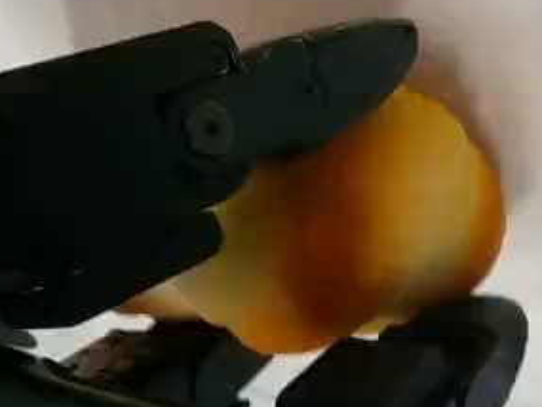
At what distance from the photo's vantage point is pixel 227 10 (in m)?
0.171

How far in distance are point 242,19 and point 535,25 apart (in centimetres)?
6.4

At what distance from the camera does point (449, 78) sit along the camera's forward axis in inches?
6.24

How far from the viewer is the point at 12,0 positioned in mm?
199

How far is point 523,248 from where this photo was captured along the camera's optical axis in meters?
0.195

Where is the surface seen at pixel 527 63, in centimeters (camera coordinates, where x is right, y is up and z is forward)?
(5.1, 2.8, 14.7)

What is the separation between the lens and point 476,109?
0.162 metres

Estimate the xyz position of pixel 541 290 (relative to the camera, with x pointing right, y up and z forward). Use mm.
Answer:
(78, -25, 207)

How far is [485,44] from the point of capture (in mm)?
148

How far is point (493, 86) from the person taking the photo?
0.510 ft

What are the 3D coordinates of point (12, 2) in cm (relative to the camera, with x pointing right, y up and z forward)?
(-6.2, 4.8, 19.9)

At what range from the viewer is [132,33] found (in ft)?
0.623

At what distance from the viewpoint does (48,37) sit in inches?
8.00
